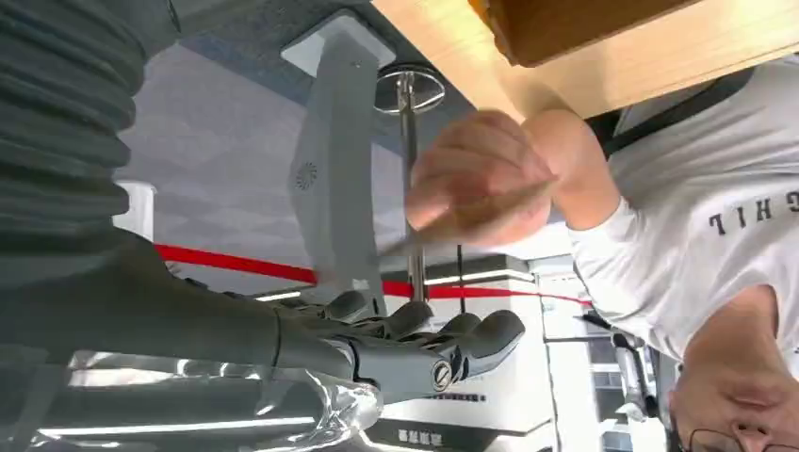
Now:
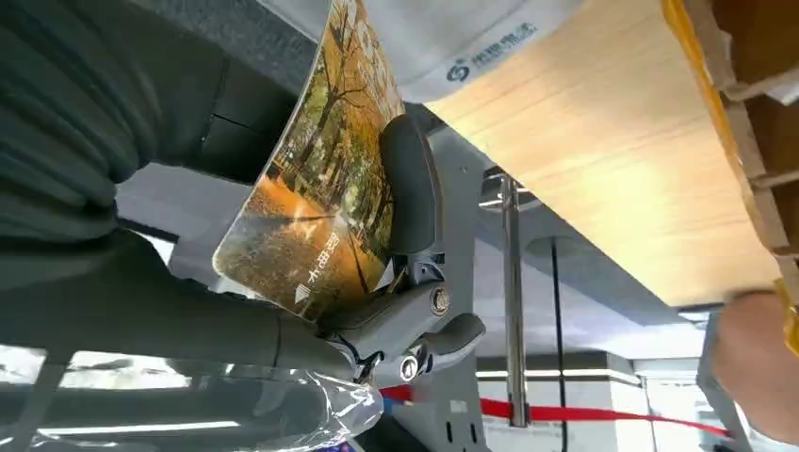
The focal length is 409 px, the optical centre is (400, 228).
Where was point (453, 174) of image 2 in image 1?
[346, 71]
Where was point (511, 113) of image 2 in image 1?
out of view
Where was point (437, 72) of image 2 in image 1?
out of view
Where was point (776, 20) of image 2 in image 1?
out of view
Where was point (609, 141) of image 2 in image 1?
out of view
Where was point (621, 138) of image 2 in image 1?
out of view
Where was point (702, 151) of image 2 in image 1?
out of view
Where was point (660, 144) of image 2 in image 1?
out of view
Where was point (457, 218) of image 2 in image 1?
[352, 115]
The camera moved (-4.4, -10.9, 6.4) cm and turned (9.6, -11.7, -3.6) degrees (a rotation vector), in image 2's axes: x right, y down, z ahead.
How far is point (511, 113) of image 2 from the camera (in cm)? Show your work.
Match in image 1: out of view, so can't triangulate
Depth by eye ≈ 21.1 cm
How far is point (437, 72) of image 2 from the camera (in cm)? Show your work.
Match in image 1: out of view, so can't triangulate
Depth by eye ≈ 15.5 cm
